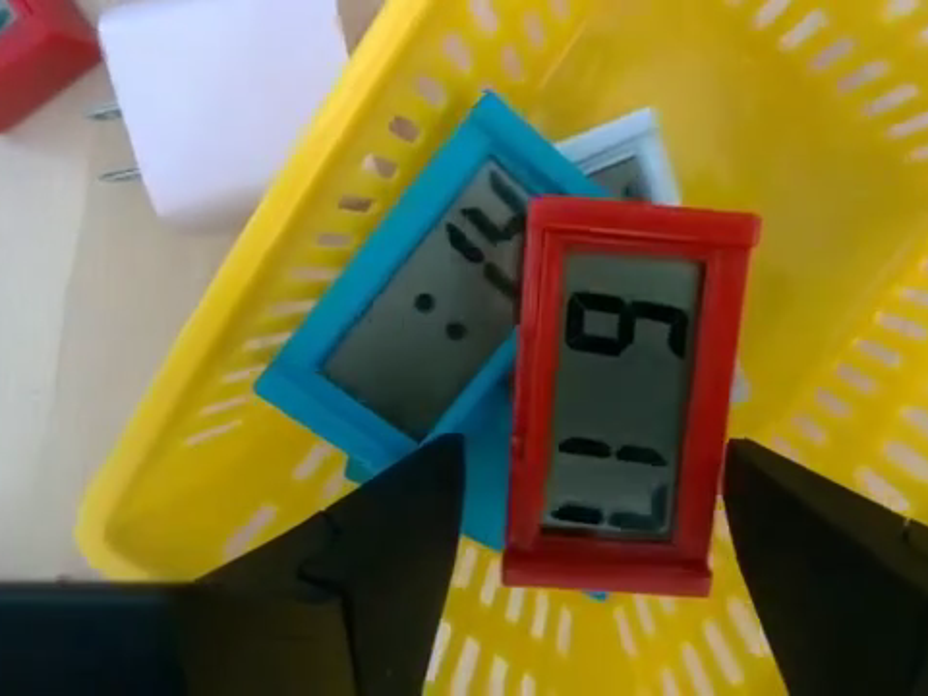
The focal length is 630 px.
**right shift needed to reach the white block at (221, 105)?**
no

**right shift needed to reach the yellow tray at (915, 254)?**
yes

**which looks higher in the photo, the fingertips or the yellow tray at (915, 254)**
the yellow tray at (915, 254)

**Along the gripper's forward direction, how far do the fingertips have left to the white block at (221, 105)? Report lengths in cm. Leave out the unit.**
2.2

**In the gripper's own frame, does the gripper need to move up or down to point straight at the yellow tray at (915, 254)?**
up

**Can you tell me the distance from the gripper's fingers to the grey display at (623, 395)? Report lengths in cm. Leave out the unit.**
1.7

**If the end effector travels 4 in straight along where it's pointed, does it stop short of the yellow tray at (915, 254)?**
no

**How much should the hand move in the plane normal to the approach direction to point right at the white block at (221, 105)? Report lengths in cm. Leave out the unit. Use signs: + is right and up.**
(-6.5, 5.9)

